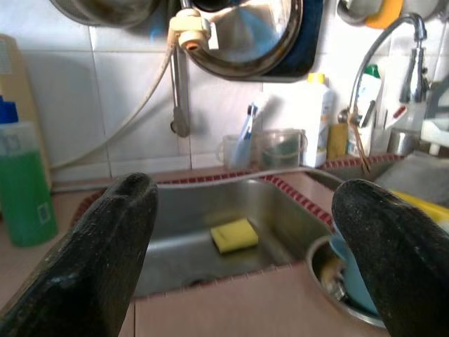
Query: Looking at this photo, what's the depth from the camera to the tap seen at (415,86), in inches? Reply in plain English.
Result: The tap seen at (415,86) sits about 23.7 inches away.
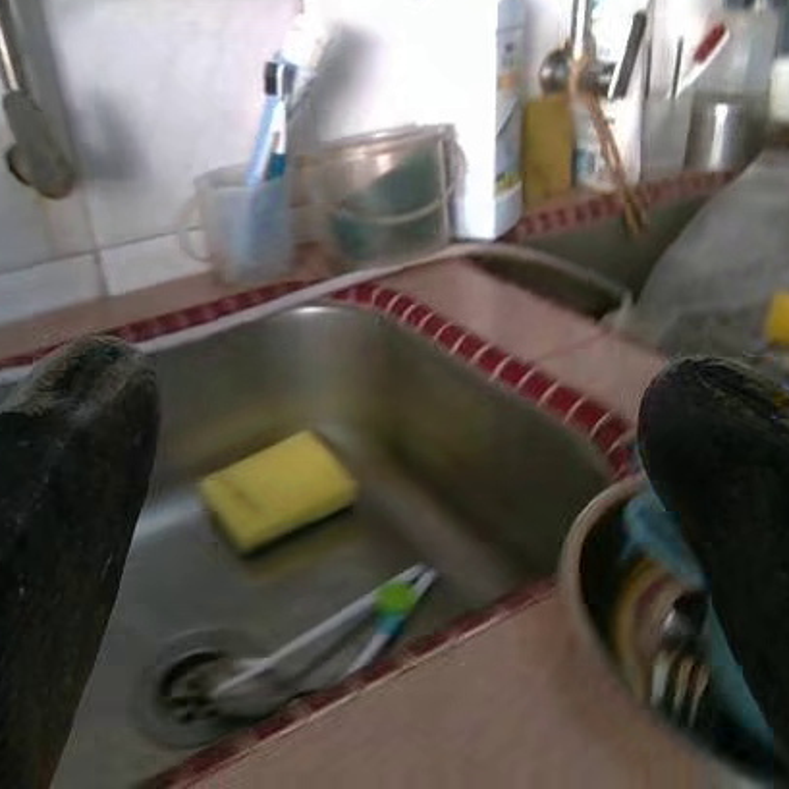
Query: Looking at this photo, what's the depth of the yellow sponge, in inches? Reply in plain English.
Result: The yellow sponge sits about 21.9 inches away.
